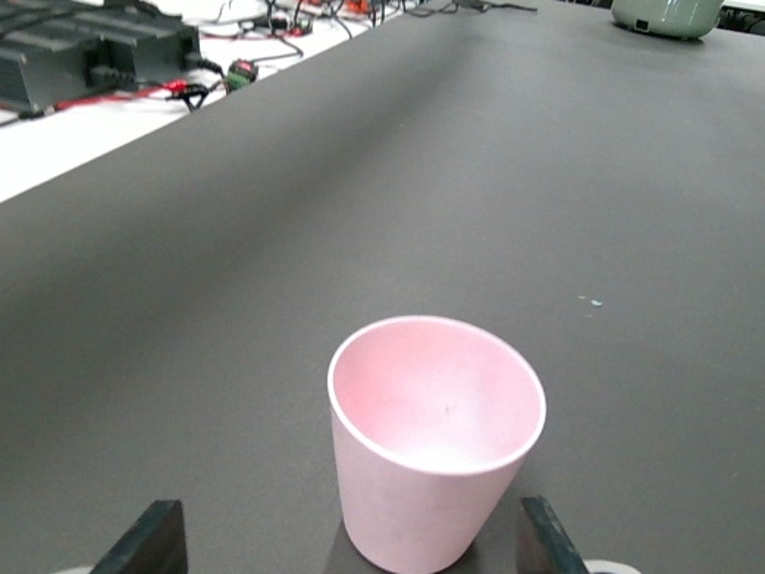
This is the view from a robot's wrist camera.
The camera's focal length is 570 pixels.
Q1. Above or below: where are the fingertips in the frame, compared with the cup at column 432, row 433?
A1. below

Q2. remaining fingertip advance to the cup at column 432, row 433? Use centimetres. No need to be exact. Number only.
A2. 8

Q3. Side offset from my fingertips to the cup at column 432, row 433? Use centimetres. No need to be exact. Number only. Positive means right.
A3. +3

